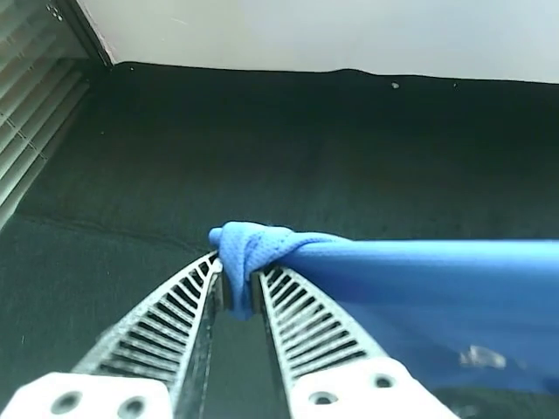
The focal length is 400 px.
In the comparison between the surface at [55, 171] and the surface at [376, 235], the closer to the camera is the surface at [376, 235].
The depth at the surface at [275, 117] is 55.4 centimeters.
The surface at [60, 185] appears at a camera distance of 55.1 centimeters.
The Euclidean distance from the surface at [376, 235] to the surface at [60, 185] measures 42.6 centimeters.
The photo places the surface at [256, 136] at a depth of 53.9 centimeters.
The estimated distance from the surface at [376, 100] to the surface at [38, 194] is 48.0 centimeters.
